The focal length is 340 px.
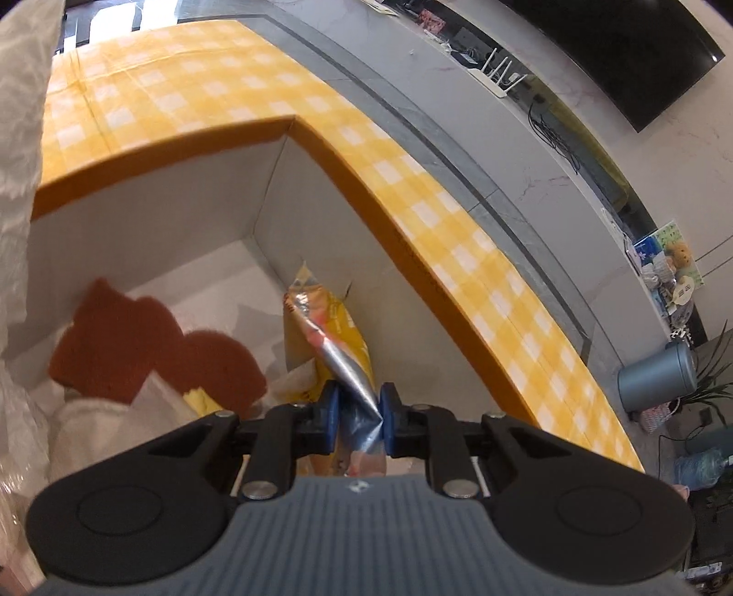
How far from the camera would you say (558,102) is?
3.876ft

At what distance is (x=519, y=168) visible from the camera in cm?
126.8

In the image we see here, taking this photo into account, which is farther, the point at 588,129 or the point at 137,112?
the point at 588,129

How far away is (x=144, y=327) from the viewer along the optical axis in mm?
155

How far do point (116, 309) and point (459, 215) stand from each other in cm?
36.2

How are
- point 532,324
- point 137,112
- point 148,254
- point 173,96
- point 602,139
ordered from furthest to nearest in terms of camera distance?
point 602,139, point 532,324, point 173,96, point 137,112, point 148,254

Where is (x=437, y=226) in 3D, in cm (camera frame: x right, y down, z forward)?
(8.0, -8.9, 35.5)

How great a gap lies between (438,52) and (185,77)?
1.346 meters

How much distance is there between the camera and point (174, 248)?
18.2cm

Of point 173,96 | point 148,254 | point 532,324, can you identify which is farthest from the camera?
point 532,324

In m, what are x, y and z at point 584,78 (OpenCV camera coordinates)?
(0.990, -1.026, 1.020)

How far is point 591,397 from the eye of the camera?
1.227 ft

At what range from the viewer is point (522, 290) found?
1.263 ft

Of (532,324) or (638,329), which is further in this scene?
(638,329)

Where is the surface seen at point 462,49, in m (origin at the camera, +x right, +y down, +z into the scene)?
(0.494, -1.278, 1.280)

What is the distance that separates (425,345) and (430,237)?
0.202 meters

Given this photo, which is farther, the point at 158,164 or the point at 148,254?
the point at 148,254

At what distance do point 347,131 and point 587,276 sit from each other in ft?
4.591

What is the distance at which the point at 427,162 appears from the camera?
46.98 inches

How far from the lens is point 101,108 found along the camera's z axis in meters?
0.218

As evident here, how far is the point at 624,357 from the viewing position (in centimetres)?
132.4

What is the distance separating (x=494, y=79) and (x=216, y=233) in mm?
1629

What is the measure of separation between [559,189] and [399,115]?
0.743 meters
